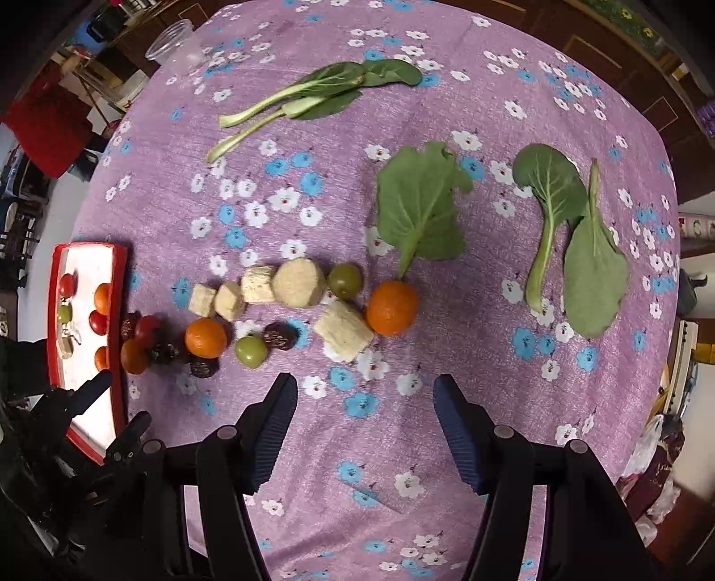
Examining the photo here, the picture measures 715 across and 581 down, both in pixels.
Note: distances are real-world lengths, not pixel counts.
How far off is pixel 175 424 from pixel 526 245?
0.38 meters

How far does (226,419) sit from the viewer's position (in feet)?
0.70

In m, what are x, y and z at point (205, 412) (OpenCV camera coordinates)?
(-0.151, 0.099, 0.215)

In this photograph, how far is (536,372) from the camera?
195 mm

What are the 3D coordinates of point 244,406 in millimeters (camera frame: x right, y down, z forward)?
(-105, 86, 212)

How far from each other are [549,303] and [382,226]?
153mm

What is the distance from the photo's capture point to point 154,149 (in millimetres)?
227

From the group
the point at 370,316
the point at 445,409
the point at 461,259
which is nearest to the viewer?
the point at 445,409

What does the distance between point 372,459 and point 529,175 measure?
28.0 centimetres

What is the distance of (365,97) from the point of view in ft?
0.68

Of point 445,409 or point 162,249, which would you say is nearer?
point 445,409

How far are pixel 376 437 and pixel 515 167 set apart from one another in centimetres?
26.1

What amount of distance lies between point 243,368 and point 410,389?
0.454 ft

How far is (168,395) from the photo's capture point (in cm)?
21.8

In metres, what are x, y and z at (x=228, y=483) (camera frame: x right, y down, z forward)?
(-0.035, 0.045, 0.053)

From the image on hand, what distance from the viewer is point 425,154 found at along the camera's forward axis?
0.643 ft

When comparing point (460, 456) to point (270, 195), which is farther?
point (270, 195)

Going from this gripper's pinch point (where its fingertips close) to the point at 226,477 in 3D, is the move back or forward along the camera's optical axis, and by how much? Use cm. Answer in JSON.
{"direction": "back", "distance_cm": 7.4}

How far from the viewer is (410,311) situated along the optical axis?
17.3 centimetres

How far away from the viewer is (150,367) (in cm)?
22.0

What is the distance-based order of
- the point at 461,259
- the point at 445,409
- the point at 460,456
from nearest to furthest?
1. the point at 460,456
2. the point at 445,409
3. the point at 461,259

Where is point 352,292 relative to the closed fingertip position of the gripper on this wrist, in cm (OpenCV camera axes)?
(-1.0, -4.7, 5.9)

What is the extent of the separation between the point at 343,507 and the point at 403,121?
355mm

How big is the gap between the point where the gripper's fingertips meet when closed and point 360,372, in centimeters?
7.6

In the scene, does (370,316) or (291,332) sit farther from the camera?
(291,332)

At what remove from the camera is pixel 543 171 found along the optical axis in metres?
0.19

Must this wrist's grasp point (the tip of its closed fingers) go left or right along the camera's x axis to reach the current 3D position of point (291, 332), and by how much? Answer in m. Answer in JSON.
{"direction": "left", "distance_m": 0.057}
